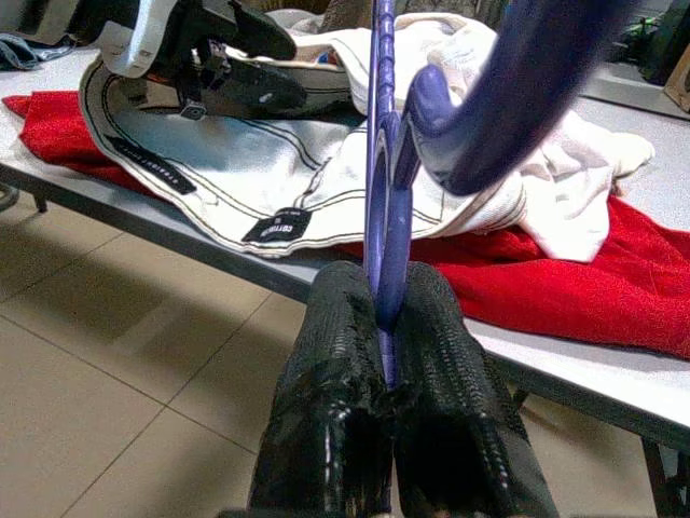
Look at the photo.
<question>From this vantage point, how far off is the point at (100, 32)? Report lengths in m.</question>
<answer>0.209 metres.</answer>
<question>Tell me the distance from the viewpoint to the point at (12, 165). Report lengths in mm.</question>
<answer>293 millimetres.</answer>
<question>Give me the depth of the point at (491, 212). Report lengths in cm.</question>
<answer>20.9 centimetres.</answer>
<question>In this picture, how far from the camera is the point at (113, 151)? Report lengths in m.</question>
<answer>0.255 metres.</answer>
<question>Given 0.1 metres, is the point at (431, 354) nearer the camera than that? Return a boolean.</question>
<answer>True</answer>
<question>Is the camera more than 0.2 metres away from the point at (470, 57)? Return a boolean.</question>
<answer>True</answer>
